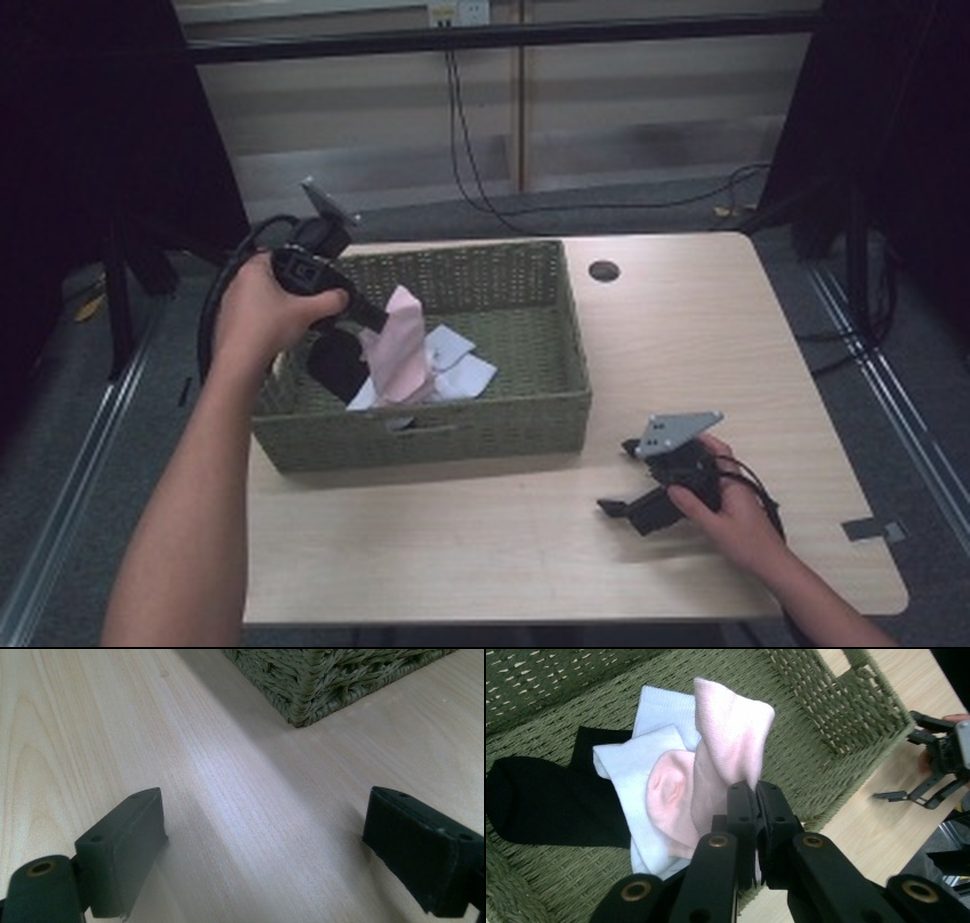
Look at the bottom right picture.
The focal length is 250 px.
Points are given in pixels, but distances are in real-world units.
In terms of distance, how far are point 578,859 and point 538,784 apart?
0.262ft

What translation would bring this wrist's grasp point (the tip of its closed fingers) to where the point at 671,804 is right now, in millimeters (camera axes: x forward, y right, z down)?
(116, -62, 10)

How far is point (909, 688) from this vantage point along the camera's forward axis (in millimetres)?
430

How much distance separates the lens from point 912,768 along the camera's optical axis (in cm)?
40.3

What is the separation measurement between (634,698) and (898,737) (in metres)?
0.279

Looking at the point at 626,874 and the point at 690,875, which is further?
the point at 626,874

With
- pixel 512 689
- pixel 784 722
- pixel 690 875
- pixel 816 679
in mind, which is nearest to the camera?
pixel 690 875

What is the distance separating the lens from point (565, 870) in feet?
0.774

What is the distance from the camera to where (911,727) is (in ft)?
0.805

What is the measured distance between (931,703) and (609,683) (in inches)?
20.80

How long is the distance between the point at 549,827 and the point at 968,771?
0.478 meters

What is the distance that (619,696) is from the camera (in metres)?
0.275

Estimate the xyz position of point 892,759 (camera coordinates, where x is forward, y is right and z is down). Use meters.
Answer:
(0.393, 0.263, -0.043)

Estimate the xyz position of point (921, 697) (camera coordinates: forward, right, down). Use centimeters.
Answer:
(43.7, 34.4, -15.8)

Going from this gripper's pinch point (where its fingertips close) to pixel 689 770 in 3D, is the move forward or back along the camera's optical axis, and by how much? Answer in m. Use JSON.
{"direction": "forward", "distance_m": 0.111}

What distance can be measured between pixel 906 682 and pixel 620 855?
1.716ft

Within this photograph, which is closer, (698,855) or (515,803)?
(698,855)

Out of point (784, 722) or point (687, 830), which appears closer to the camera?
point (687, 830)

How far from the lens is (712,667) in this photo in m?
0.315

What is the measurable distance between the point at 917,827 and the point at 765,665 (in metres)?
0.342

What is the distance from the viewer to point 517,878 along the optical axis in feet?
0.713

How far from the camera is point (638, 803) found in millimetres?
239

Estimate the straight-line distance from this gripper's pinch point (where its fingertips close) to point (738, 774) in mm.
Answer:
18

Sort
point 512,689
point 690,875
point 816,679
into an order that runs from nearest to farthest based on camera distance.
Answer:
point 690,875, point 512,689, point 816,679

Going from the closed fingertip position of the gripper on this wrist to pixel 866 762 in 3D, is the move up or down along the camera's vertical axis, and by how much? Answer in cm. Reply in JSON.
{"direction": "up", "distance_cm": 3.1}

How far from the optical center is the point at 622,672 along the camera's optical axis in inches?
11.02

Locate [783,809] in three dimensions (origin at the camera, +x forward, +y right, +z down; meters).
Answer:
(0.087, 0.019, 0.008)
